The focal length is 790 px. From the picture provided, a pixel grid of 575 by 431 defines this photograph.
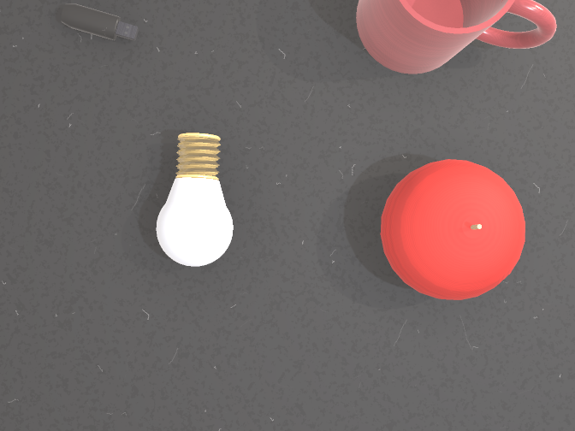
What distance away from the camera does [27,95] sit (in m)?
0.479

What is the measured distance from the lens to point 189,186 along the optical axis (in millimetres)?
450

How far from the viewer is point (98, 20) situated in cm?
47.3

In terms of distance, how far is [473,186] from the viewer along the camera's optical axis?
43.2 cm

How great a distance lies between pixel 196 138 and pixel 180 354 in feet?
0.434

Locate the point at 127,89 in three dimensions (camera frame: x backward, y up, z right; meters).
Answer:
(-0.486, 0.078, -0.099)

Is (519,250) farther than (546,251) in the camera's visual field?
No

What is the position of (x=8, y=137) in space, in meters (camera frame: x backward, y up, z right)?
(-0.477, 0.048, -0.170)

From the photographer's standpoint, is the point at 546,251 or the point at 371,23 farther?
the point at 546,251

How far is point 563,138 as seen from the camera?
1.680 ft

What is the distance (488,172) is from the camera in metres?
0.445

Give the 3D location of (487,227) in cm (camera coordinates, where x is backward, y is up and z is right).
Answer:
(-42.7, -0.7, 10.7)

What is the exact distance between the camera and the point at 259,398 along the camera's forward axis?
48.4 cm

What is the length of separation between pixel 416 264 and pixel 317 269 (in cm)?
7.6

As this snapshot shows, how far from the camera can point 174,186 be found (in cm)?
45.6

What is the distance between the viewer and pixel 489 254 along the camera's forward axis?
0.429 metres

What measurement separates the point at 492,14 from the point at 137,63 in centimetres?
21.1

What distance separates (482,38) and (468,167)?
0.302 feet

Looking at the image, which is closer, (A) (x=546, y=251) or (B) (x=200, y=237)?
(B) (x=200, y=237)

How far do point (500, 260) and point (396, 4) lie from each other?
0.148 m

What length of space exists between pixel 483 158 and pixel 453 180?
0.266ft
